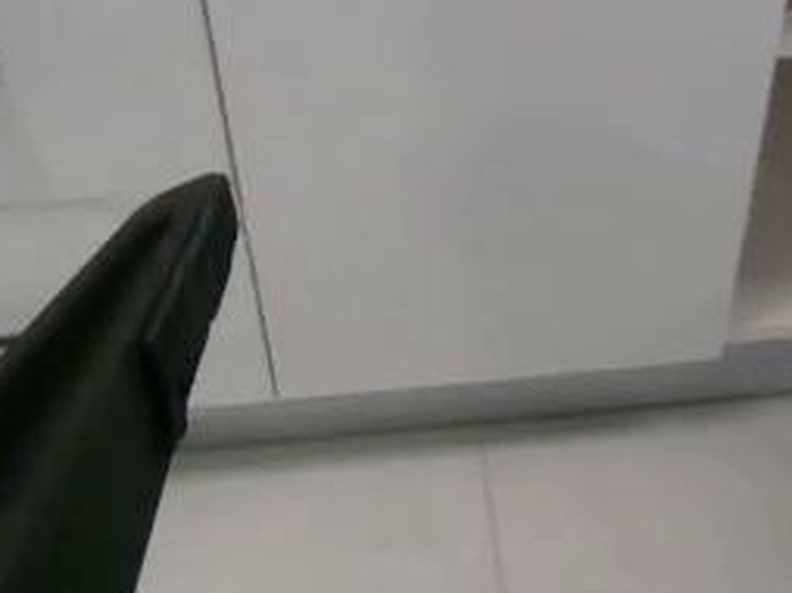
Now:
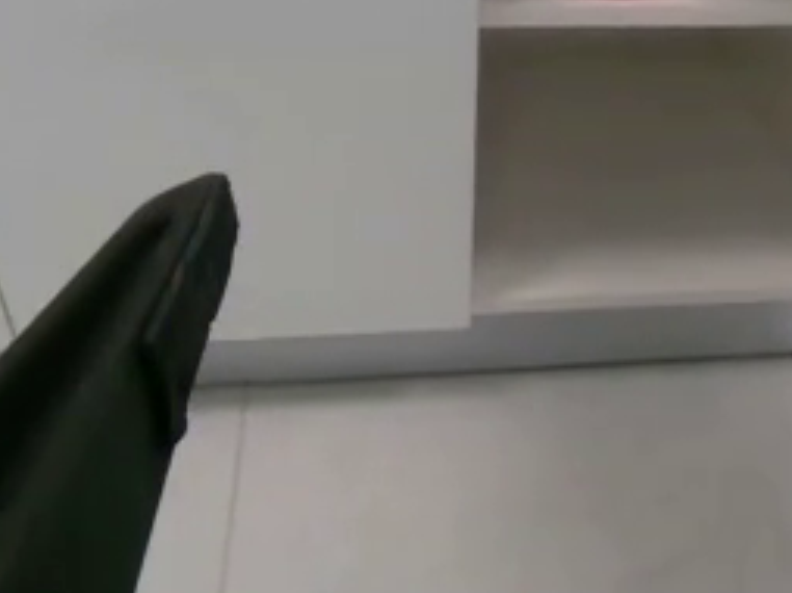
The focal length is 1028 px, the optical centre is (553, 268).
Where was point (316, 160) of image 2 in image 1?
[600, 199]
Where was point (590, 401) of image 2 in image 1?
out of view
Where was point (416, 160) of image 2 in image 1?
[696, 195]
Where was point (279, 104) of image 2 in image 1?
[573, 145]
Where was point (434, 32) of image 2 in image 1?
[733, 67]
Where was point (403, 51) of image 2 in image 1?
[700, 87]
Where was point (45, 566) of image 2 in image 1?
on the gripper
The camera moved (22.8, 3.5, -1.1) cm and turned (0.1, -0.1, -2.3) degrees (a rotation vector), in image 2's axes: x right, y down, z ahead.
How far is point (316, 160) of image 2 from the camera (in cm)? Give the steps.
Same point in image 1: (600, 199)
Lens distortion: small
Without the rotation = (600, 199) rotated by (-0.1, 0.1, 2.3) degrees = (604, 203)
Disparity in x = 604 - 316 = 288 px
Pixels from centre = 604 - 553 = 51 px
Depth = (focal length × move right - pixels from centre × move ahead) / disparity = (1028 × 22.8 - 51 × (-1.1)) / 288 = (23438.4 - (-56.1)) / 288 = 23494.5 / 288 = 81.6 cm
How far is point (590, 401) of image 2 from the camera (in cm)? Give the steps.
Same point in image 1: out of view, so can't triangulate
Estimated depth ≈ 101.6 cm
